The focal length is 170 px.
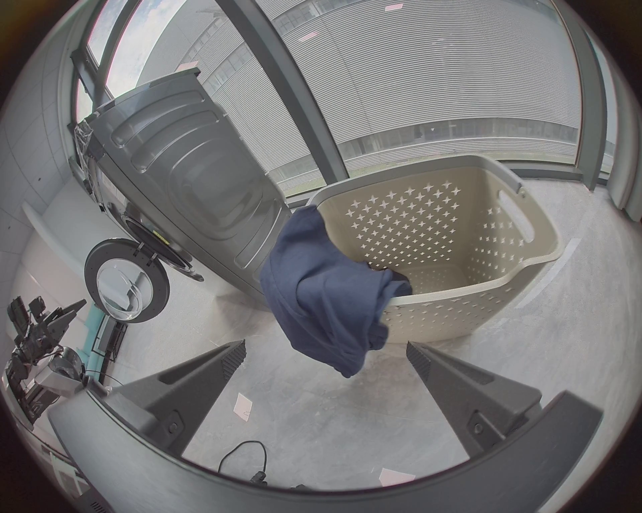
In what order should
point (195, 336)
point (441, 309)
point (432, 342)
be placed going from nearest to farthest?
point (441, 309) < point (432, 342) < point (195, 336)

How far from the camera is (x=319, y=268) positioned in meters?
0.239

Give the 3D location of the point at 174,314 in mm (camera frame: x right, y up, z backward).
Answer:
(-1145, -461, -1056)

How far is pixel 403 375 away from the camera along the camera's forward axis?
35.9cm

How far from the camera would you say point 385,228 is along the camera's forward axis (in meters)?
0.413

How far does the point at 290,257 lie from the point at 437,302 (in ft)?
0.650

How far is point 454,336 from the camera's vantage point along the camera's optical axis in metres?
0.335

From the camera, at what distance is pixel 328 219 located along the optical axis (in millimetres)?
390

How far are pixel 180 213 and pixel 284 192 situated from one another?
943mm

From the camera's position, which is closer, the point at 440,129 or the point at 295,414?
the point at 295,414

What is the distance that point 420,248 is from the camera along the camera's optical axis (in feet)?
1.448

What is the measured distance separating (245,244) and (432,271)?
580 millimetres

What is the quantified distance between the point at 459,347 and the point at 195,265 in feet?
2.437

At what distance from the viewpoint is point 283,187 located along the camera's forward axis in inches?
45.94

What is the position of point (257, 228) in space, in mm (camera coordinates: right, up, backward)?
(-207, 90, -548)

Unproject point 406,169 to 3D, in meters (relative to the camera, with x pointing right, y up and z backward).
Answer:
(0.165, 0.167, -0.294)

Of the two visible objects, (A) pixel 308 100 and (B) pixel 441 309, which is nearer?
(B) pixel 441 309

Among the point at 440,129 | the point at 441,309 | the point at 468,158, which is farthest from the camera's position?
the point at 440,129

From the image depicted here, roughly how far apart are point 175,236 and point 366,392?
0.610 metres

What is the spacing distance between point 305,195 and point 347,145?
1.485 feet

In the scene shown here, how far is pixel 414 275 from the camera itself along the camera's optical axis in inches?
19.59

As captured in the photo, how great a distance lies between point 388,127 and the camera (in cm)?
66.6

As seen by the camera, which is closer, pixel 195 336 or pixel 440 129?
pixel 440 129
